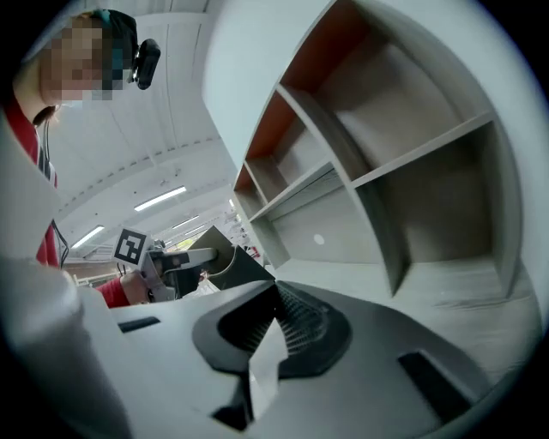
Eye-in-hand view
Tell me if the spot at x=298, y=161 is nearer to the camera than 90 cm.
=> yes
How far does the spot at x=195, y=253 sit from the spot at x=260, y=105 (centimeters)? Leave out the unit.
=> 57.5
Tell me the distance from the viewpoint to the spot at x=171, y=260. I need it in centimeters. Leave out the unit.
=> 18.3
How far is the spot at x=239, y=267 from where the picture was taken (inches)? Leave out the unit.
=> 9.4
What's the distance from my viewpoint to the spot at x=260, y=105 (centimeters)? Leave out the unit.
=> 42.3
